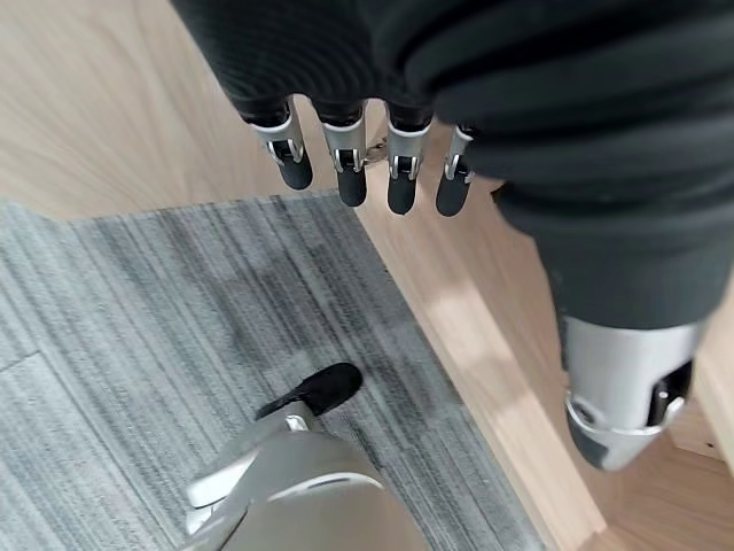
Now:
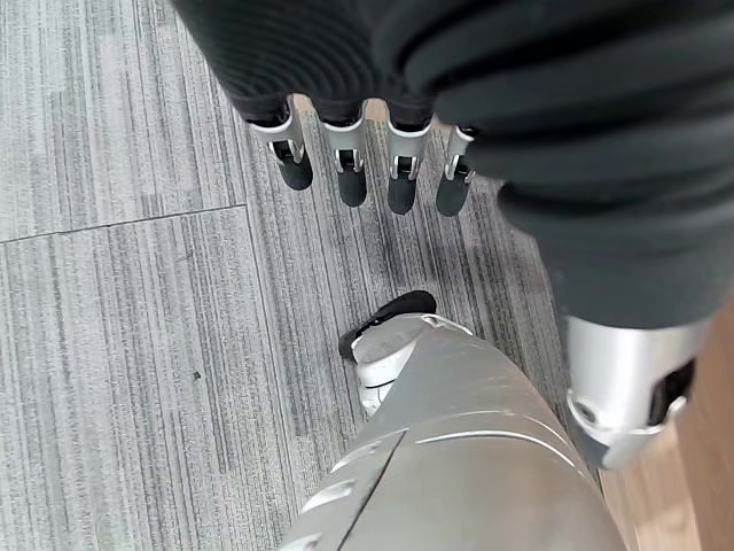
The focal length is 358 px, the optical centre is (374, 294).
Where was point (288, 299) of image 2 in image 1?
[138, 434]
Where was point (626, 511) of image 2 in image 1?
[528, 496]
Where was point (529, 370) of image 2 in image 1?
[415, 400]
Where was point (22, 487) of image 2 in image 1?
out of view
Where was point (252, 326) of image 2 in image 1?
[107, 480]
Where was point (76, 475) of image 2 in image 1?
out of view
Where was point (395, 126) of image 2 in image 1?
on the gripper
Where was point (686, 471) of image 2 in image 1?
[566, 443]
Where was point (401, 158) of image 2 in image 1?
on the gripper
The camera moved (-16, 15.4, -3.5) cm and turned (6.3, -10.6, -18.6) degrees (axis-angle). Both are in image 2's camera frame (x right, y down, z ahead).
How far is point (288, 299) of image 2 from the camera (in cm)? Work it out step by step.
Same point in image 1: (138, 434)
Lens distortion: small
Corrected for the turn = (138, 434) rotated by (-6.3, 10.6, 18.6) degrees = (182, 395)
Parallax in x = 182 - 288 = -106 px
Pixels from centre = 182 - 374 = -192 px
Depth = (focal length * move right - pixels from centre * move ahead) / parallax = (358 * (-16) - (-192) * (-3.5)) / (-106) = (-5728 - 672) / (-106) = -6400 / (-106) = 60.4 cm
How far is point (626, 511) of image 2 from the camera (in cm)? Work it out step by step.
Same point in image 1: (528, 496)
Lens distortion: small
Corrected for the turn = (528, 496) rotated by (-6.3, 10.6, 18.6) degrees = (534, 632)
Parallax in y = 632 - 511 = 121 px
Pixels from centre = 632 - 294 = 338 px
Depth = (focal length * move down - pixels from centre * move ahead) / parallax = (358 * 15.4 - 338 * (-3.5)) / 121 = (5513.2 - (-1183)) / 121 = 6696.2 / 121 = 55.3 cm
